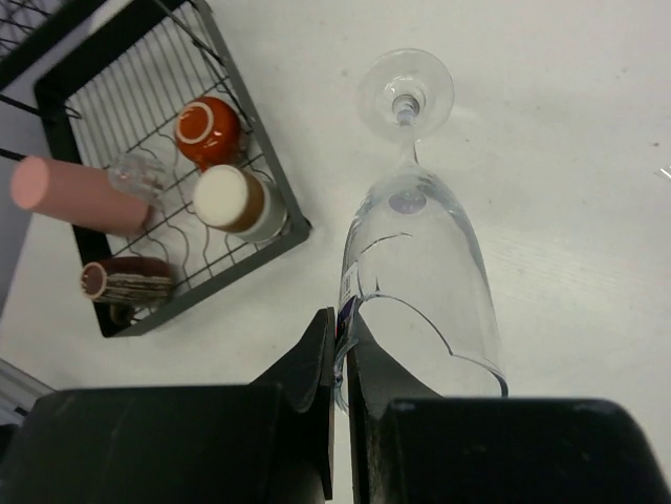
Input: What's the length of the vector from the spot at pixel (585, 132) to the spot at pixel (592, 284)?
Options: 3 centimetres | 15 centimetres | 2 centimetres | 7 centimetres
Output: 15 centimetres
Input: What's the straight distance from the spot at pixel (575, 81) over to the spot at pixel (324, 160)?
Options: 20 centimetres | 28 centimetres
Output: 28 centimetres
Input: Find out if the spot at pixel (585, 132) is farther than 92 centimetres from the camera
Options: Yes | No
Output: No
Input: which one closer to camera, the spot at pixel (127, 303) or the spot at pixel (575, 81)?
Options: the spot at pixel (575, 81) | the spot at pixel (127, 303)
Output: the spot at pixel (575, 81)
